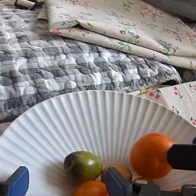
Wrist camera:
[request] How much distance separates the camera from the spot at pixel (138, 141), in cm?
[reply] 19.5
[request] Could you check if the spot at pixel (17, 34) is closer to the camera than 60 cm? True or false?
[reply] true
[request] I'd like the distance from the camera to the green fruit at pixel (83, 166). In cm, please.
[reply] 17.5
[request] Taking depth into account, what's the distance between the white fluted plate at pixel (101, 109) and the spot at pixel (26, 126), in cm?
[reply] 8.1
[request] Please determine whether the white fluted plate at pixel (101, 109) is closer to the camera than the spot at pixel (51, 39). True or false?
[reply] true
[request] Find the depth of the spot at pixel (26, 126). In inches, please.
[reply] 7.5
